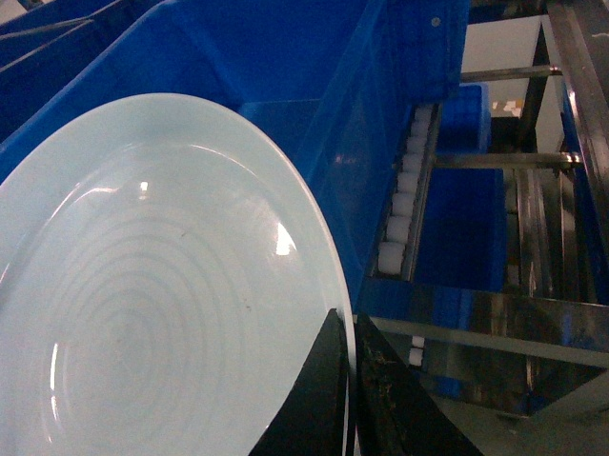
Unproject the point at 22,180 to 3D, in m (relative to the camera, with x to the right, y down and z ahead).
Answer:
(-0.109, -0.018, 0.148)

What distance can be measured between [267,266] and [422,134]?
43.9 cm

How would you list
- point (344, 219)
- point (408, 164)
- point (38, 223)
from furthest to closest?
1. point (408, 164)
2. point (344, 219)
3. point (38, 223)

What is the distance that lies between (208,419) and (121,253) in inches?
2.77

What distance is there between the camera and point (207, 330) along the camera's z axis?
0.12 m

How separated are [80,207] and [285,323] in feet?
0.34

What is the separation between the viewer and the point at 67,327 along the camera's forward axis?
147mm

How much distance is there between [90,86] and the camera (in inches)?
17.63

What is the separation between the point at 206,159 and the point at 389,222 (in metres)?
0.31

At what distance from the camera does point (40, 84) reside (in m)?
0.63

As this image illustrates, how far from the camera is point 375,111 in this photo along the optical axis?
36.3 centimetres

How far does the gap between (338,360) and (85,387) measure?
0.357ft

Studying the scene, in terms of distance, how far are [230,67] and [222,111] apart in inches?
20.22

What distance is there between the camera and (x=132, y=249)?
5.61 inches

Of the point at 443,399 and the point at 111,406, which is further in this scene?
the point at 443,399

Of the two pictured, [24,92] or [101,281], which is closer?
[101,281]

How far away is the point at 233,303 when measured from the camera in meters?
0.12

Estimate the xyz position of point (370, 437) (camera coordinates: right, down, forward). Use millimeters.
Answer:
(13, 42, 75)

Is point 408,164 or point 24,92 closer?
point 408,164

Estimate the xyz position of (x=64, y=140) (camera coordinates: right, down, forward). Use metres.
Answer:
(-0.091, -0.033, 0.145)

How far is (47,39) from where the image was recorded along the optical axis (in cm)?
74.1

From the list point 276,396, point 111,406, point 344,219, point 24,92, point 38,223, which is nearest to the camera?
point 276,396

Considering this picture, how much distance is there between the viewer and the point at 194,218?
0.13 metres
